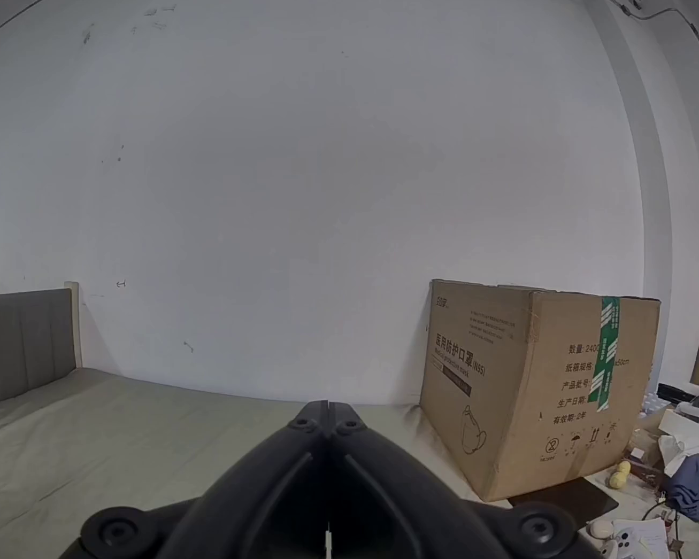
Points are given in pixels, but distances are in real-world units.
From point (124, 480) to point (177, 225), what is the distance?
2.988 feet

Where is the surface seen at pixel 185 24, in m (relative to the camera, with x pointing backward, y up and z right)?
(-1.001, 1.271, -0.781)

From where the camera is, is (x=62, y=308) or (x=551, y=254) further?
(x=551, y=254)

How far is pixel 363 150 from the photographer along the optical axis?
1.100 meters

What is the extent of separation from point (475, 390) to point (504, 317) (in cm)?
22.3

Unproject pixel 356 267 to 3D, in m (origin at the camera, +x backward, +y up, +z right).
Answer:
(-1.115, 0.044, 0.028)

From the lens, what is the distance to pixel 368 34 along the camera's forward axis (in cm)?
108.2

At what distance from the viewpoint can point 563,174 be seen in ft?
3.886

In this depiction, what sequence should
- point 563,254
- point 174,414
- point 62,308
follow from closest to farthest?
point 174,414 < point 62,308 < point 563,254

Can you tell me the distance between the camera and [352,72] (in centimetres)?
108.5

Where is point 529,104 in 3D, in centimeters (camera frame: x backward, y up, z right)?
(-115.6, 83.6, 88.8)

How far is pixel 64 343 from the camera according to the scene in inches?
34.71

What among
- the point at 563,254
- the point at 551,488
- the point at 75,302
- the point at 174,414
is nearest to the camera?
the point at 551,488

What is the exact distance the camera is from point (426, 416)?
1.038 m

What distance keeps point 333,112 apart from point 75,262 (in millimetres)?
1313

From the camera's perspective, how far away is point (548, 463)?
1.790ft

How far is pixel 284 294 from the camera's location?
3.588 ft

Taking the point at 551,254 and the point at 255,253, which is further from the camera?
the point at 551,254

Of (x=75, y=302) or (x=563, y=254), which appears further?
(x=563, y=254)

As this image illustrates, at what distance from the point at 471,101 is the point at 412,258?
770mm

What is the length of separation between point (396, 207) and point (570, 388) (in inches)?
32.93

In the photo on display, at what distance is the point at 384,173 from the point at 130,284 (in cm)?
111.2

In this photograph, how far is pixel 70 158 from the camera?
968mm
